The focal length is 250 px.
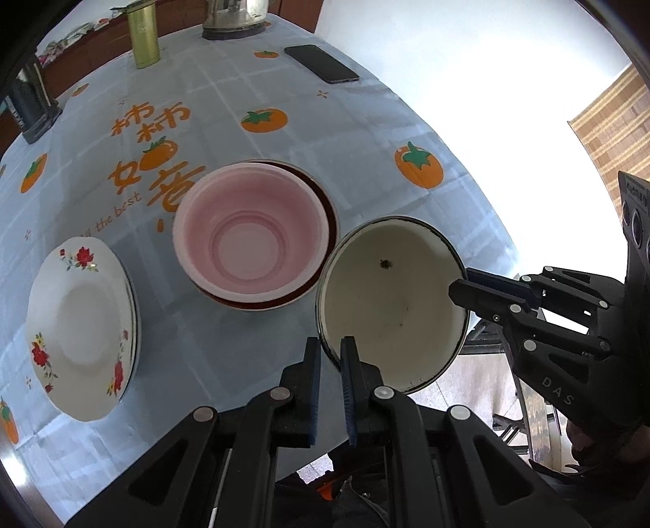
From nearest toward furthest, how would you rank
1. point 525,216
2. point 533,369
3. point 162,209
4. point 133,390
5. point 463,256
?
point 533,369 → point 133,390 → point 162,209 → point 463,256 → point 525,216

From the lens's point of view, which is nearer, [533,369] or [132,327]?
[533,369]

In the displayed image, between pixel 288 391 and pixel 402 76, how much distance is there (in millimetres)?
948

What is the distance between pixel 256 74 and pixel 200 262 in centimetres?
36.1

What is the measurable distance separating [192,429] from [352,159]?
1.037 ft

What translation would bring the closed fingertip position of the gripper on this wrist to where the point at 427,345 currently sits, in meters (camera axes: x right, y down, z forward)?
(0.069, 0.011, 0.028)

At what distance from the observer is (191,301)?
0.687 ft

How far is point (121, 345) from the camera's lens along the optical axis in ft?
0.501

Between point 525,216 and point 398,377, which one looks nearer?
point 398,377

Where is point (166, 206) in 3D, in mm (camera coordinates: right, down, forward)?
(-176, -80, 223)

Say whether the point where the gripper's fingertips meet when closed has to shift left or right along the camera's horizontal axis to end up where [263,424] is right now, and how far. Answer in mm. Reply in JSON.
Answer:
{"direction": "left", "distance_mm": 19}

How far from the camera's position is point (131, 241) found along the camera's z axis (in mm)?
205

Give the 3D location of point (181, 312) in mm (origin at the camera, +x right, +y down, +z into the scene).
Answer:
(-137, 31, 205)

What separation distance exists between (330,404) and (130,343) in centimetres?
18.7

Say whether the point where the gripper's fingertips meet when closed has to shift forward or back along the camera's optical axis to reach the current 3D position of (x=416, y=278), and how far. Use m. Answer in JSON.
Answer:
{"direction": "forward", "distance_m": 0.047}

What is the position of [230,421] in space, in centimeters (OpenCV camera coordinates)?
(-3.3, 4.8, 6.9)

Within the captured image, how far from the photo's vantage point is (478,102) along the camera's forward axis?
52.8cm

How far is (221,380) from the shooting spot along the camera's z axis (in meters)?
0.199

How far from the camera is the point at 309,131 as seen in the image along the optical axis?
0.290 m

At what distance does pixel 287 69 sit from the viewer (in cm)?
32.3

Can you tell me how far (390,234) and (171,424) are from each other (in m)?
0.255

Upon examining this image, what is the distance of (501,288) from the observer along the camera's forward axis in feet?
0.443

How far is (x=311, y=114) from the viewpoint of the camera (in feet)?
0.983

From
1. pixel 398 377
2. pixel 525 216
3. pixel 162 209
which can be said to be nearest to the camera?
pixel 398 377

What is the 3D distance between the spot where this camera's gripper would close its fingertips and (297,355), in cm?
10.1

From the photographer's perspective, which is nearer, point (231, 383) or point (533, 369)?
point (533, 369)

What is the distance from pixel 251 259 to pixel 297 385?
0.155 m
